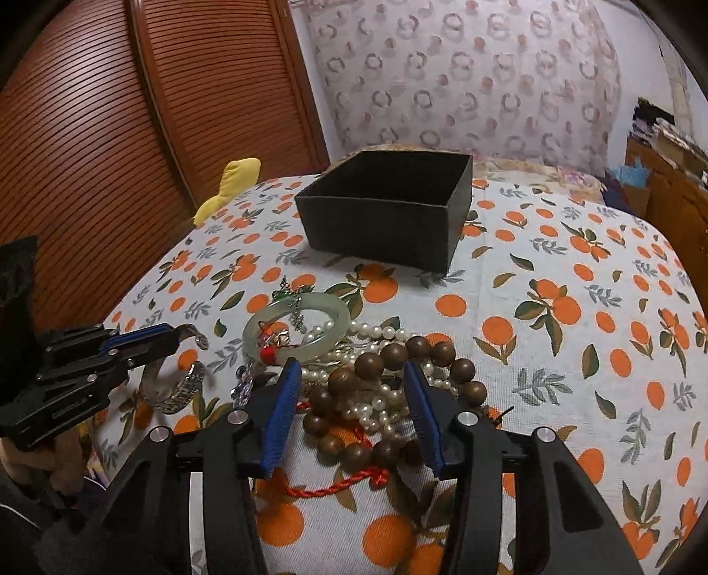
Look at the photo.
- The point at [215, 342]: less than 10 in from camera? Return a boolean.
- true
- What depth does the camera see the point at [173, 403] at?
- In camera coordinates, the point at [173, 403] has a depth of 119 mm.
